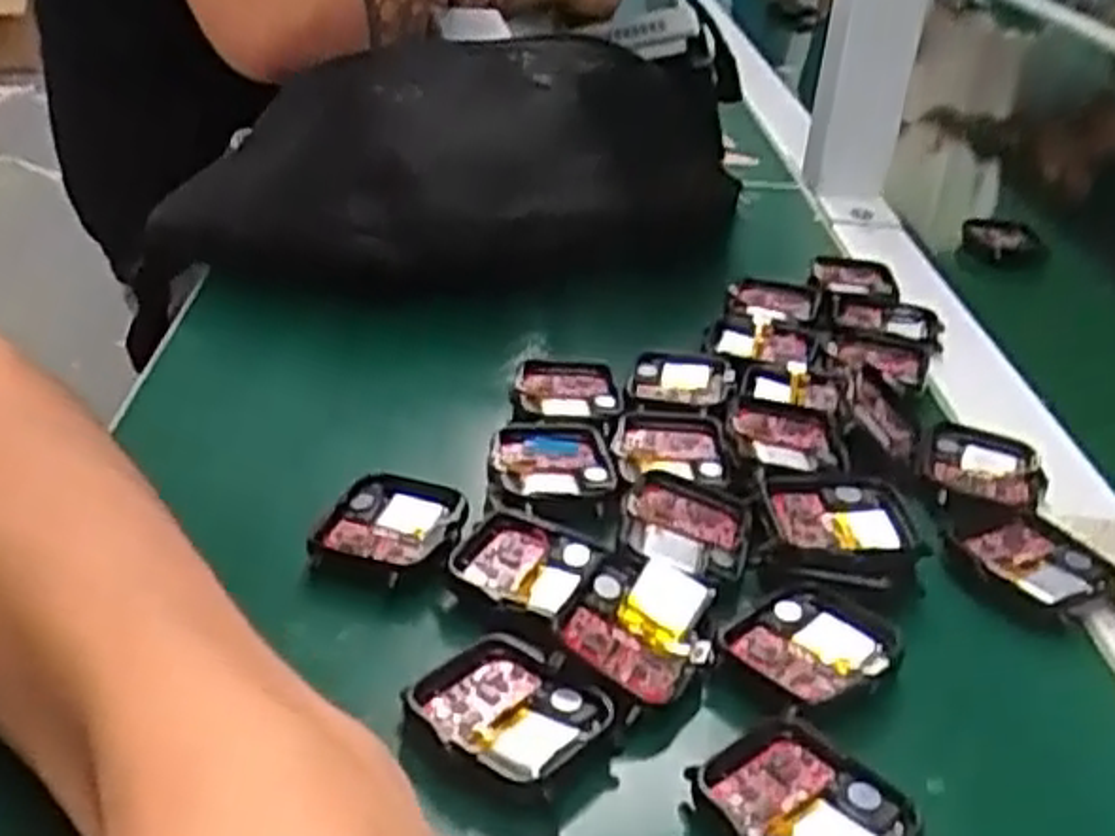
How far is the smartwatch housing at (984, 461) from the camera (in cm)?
37.8
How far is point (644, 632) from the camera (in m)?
0.295
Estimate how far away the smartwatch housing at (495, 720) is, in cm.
27.4
